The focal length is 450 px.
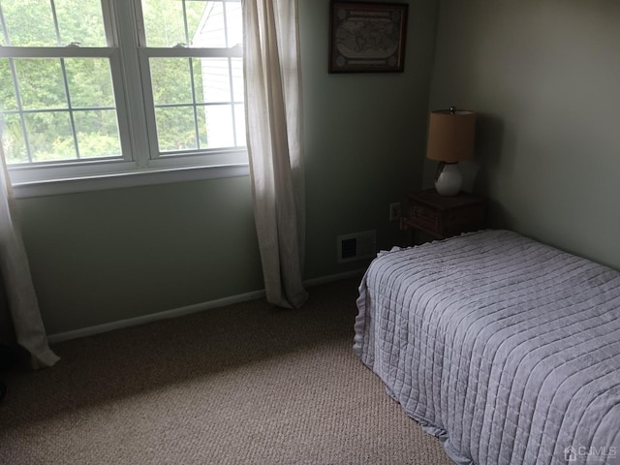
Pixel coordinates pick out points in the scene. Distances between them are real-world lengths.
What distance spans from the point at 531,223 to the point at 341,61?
4.47 ft

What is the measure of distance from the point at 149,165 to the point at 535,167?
198cm

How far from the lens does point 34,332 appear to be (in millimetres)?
2162

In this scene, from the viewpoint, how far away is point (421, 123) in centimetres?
292

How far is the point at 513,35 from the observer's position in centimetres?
225

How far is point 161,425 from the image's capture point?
1.83 meters

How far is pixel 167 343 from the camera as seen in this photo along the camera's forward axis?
7.77 feet

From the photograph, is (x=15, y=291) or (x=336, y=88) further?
(x=336, y=88)

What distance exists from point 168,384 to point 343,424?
2.75ft

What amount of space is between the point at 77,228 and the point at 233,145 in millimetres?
923

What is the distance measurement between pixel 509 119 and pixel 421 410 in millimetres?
1532

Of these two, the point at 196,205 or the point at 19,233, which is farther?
the point at 196,205

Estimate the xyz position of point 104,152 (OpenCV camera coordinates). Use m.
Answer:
(-1.05, -0.41, 2.28)

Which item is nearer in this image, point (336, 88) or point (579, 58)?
point (579, 58)

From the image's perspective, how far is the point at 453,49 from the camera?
2.63 m

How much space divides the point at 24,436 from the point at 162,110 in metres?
1.59

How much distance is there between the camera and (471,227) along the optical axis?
98.3 inches

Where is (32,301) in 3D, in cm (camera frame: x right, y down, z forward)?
(-132, 33, 213)

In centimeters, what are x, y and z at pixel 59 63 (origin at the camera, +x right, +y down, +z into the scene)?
(-117, -79, 209)

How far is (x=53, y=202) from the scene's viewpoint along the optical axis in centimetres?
218

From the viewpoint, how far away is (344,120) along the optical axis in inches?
106
